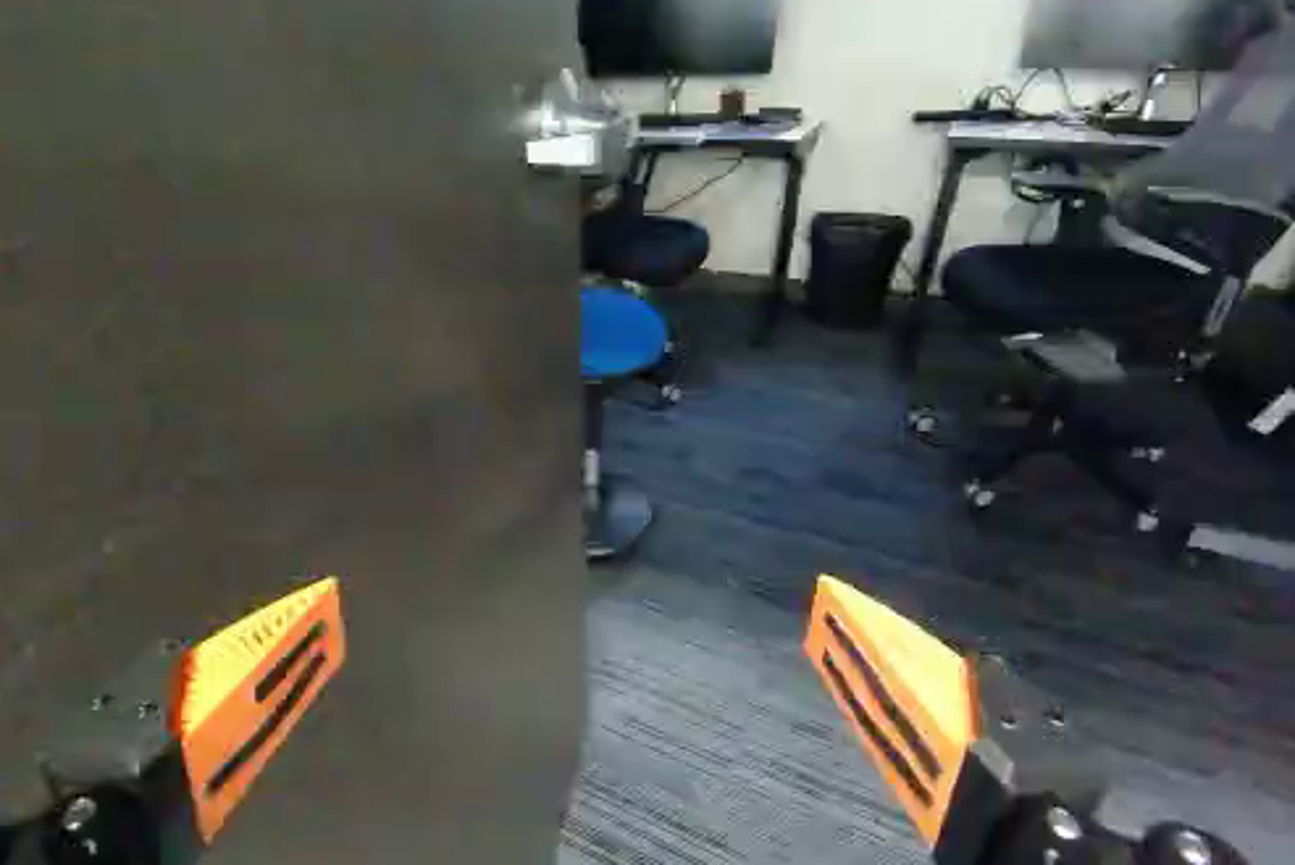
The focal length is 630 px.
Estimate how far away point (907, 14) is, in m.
2.215
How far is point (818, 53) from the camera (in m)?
2.397
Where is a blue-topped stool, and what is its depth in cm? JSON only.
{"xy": [623, 332], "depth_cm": 126.9}
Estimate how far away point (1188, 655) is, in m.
1.209
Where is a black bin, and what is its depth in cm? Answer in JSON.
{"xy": [857, 243], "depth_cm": 244.7}
